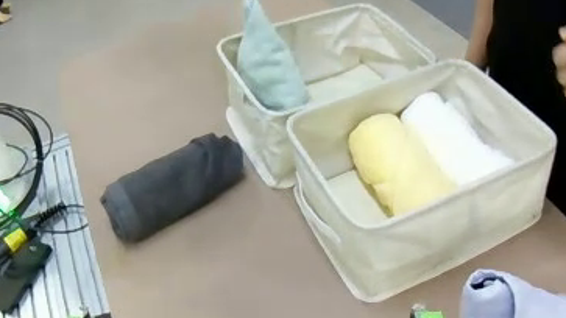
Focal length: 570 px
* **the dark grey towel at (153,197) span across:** 8.7 centimeters
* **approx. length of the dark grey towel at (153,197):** 21.1 centimeters
